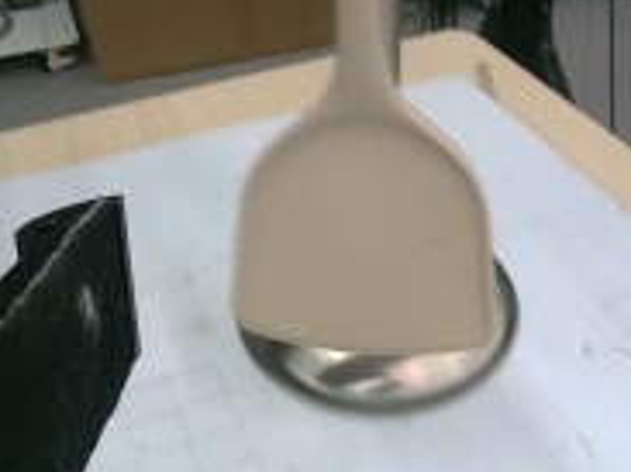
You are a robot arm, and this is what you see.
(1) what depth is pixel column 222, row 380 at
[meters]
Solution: 0.37 m.
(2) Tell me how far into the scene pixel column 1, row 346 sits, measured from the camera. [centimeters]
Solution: 7 cm.
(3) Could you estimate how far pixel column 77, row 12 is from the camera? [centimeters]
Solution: 212 cm.
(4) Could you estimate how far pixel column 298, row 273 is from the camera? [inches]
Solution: 11 in.
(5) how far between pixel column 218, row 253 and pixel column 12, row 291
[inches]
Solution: 14 in.
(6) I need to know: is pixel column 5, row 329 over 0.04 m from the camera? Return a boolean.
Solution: True
